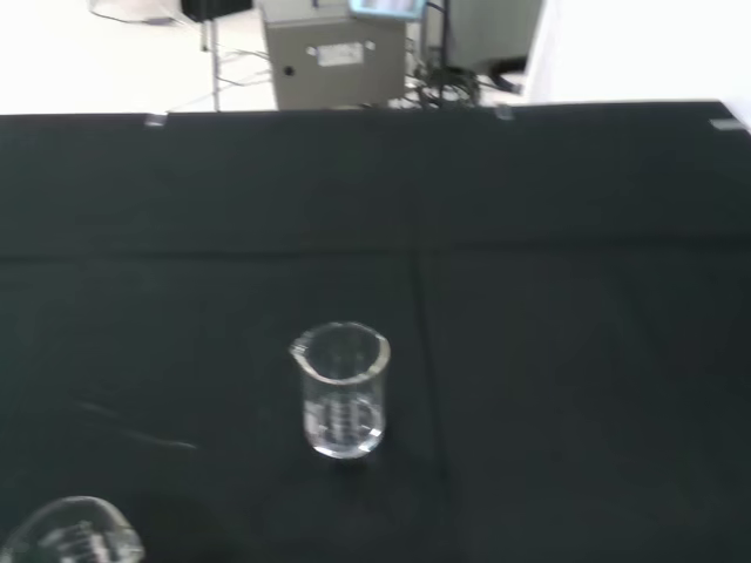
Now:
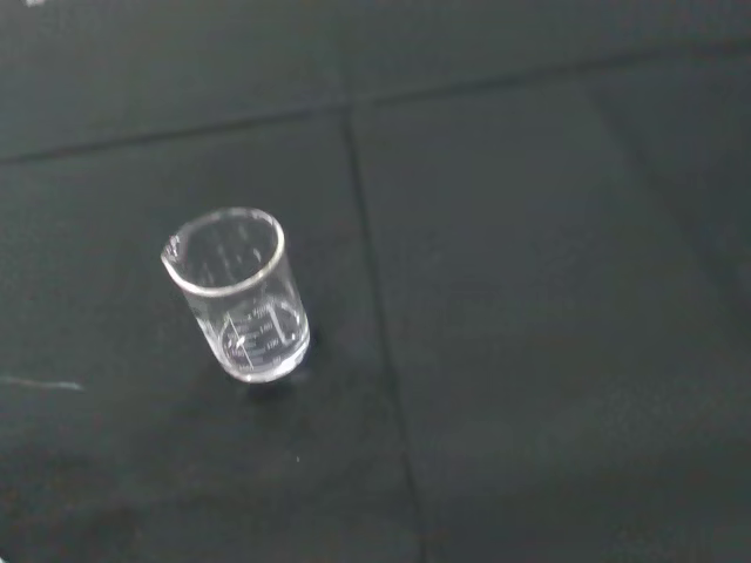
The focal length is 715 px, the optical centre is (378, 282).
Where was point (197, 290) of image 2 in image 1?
[320, 378]
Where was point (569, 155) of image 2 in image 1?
[589, 315]
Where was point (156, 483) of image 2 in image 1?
[257, 530]
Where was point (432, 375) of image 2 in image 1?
[478, 474]
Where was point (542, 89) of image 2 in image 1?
[569, 260]
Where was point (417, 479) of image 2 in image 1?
[464, 552]
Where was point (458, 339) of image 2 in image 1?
[498, 448]
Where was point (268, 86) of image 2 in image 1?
[349, 225]
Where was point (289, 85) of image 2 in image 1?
[366, 226]
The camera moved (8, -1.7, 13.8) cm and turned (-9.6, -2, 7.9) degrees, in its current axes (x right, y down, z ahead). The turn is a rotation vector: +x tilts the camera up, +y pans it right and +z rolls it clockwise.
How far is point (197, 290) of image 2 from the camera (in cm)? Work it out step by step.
Same point in image 1: (320, 378)
Lens distortion: small
Corrected for the turn = (320, 378) rotated by (9.6, 2, -7.9) degrees = (351, 263)
Shift in x = 351 - 197 = 154 px
Pixels from centre = 351 - 378 = -27 px
Depth = (focal length · move right - pixels from centre · move ahead) / shift = (715 · 8 - (-27) · 13.8) / 154 = (5720 - (-372.6)) / 154 = 6092.6 / 154 = 39.6 cm
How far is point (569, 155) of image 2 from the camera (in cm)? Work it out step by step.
Same point in image 1: (589, 315)
Lens distortion: small
Corrected for the turn = (589, 315) rotated by (9.6, 2, -7.9) degrees = (613, 163)
Shift in x = 613 - 569 = 44 px
Pixels from centre = 613 - 378 = 235 px
Depth = (focal length · move right - pixels from centre · move ahead) / shift = (715 · 8 - 235 · 13.8) / 44 = (5720 - 3243) / 44 = 2477 / 44 = 56.3 cm
